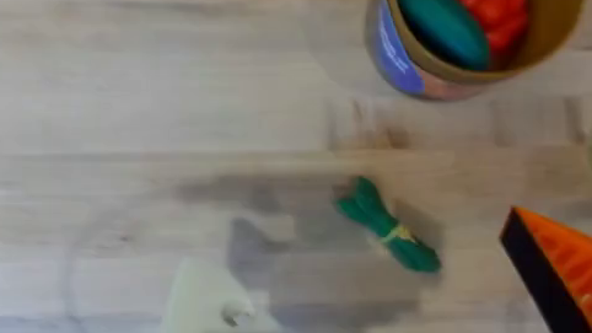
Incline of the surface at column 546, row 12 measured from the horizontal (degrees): 85 degrees
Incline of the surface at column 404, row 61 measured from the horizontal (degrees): 84 degrees
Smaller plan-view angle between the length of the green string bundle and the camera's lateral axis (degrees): 46 degrees
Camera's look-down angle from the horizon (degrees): 82 degrees
